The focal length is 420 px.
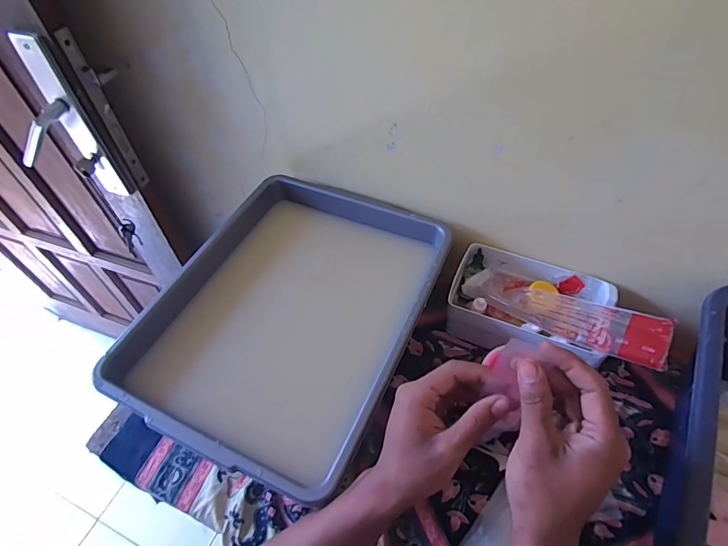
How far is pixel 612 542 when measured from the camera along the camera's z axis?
17.83 inches

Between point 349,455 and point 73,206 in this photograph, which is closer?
point 349,455

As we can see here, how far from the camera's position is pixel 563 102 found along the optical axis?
424mm

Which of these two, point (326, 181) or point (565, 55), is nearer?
point (565, 55)

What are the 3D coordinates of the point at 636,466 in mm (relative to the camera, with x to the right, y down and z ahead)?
(320, 227, 498)

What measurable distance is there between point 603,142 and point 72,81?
0.640m

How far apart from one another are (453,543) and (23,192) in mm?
995

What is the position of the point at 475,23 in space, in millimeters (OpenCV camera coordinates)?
(107, -242, 410)

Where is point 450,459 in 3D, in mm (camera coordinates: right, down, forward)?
(68, 146, 332)

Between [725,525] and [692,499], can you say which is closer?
[692,499]

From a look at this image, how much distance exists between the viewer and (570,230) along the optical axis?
51.4 cm

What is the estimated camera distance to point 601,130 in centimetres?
42.8

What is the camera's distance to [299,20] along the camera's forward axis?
479 mm

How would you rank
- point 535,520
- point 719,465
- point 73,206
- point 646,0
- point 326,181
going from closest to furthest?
point 535,520 → point 646,0 → point 719,465 → point 326,181 → point 73,206

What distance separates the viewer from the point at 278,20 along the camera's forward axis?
19.24 inches

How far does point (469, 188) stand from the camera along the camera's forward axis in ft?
1.772

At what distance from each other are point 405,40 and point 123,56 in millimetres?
435

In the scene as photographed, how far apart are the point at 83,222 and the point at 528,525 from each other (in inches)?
35.98

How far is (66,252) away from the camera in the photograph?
3.262 feet

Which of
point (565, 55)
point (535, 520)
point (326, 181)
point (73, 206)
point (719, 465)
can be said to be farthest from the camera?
point (73, 206)

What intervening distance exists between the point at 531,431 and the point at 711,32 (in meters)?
0.344

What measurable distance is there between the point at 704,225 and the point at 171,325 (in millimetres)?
618

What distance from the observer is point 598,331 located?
489 mm
